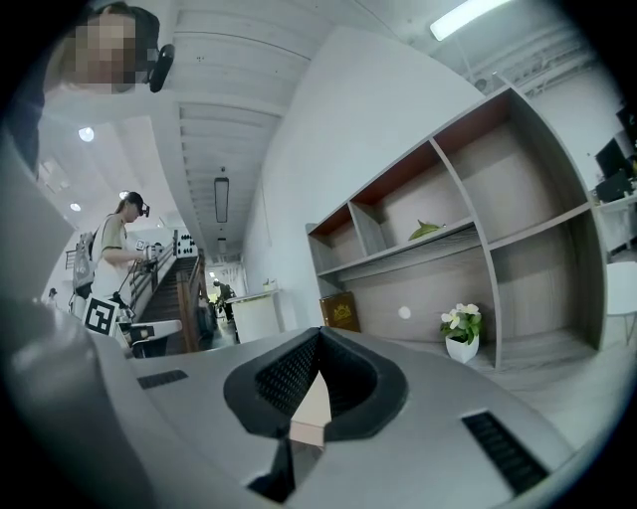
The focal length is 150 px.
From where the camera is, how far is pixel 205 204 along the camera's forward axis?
2.388 meters

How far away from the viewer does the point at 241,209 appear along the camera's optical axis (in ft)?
9.647

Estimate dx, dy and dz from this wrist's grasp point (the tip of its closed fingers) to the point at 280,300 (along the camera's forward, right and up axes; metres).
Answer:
(1.584, -0.457, -0.491)

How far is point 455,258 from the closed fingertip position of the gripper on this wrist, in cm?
45.7

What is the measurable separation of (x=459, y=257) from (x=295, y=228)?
41.80 inches

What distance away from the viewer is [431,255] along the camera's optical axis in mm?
396

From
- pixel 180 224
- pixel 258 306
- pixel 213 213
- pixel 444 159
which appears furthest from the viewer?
pixel 180 224

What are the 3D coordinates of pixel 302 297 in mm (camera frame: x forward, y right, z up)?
(1193, -144, -354)

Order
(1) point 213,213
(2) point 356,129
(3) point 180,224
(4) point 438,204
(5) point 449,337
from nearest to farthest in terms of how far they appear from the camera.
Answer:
(5) point 449,337, (4) point 438,204, (2) point 356,129, (1) point 213,213, (3) point 180,224

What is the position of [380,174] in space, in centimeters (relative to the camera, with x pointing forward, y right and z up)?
(38.7, 17.4, 22.9)

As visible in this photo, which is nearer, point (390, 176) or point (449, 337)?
point (449, 337)

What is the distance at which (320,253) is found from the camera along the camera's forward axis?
74.3cm

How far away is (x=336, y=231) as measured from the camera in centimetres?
74.7

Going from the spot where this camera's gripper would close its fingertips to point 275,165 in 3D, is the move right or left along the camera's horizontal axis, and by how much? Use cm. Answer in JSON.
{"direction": "left", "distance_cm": 48.7}

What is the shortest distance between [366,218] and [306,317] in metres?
0.957

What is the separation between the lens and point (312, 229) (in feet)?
2.314

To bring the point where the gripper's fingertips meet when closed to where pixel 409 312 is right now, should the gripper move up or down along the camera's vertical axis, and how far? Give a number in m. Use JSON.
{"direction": "down", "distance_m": 0.155}

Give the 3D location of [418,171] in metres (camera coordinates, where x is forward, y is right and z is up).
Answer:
(0.378, 0.300, 0.253)

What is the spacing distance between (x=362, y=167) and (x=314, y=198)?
0.405 m

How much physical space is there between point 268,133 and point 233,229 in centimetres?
277.6

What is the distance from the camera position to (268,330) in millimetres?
1045

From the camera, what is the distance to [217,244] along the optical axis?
13.172 feet

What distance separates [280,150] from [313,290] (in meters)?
1.426

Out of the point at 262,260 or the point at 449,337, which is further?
the point at 262,260

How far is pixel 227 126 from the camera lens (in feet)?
4.135

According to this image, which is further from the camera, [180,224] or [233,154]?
[180,224]

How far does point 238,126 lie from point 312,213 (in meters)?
1.553
